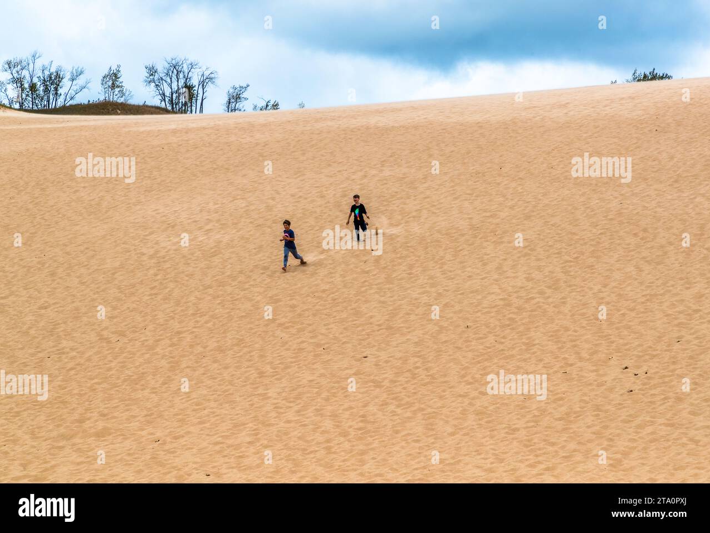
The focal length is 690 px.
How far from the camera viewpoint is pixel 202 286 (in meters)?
23.5

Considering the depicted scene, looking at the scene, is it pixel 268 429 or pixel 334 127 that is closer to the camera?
pixel 268 429

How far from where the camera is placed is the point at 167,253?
1031 inches

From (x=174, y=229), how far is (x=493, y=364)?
621 inches

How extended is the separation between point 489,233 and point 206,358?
37.2ft

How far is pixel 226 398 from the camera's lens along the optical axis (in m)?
17.1

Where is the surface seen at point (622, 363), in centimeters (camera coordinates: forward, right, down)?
(1696, 651, 237)

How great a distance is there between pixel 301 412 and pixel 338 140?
23802 mm

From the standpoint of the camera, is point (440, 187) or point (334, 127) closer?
point (440, 187)

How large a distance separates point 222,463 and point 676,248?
52.9 ft

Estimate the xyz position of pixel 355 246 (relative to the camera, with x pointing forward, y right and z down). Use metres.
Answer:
(25.88, 0.02, -0.74)

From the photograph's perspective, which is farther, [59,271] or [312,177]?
[312,177]

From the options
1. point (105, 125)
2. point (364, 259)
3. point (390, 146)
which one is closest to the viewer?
point (364, 259)

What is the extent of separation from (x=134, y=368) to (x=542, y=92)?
1459 inches

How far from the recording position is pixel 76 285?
24.1 metres

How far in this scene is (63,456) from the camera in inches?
582

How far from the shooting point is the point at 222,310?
859 inches

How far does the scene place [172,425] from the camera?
630 inches

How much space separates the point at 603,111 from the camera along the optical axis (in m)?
36.4

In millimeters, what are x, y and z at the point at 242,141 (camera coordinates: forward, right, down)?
(38884, -6297, -6967)

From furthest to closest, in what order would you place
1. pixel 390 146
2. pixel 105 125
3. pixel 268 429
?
pixel 105 125
pixel 390 146
pixel 268 429

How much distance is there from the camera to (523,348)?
18141 mm

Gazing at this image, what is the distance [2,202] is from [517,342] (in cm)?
2435
